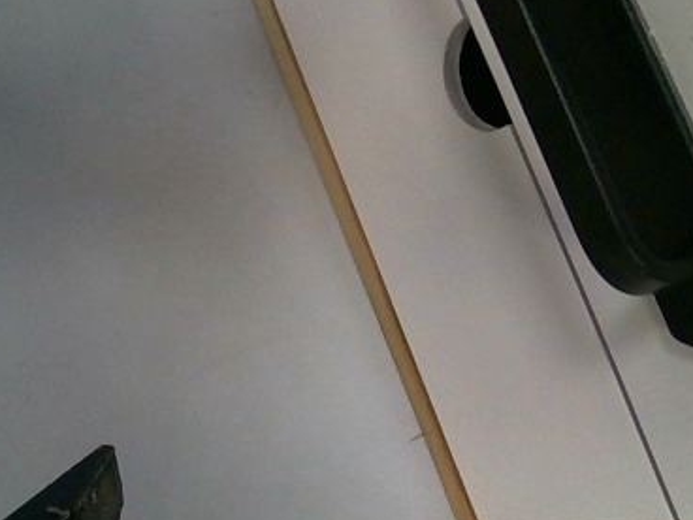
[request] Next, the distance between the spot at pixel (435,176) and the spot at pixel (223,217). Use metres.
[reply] 0.094 metres
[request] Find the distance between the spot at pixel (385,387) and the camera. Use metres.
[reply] 0.328 metres
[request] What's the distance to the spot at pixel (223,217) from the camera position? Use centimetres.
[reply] 31.9 centimetres
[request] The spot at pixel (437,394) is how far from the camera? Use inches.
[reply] 12.3 inches
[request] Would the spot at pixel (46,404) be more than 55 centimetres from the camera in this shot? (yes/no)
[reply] no
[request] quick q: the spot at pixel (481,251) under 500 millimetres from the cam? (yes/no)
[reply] yes
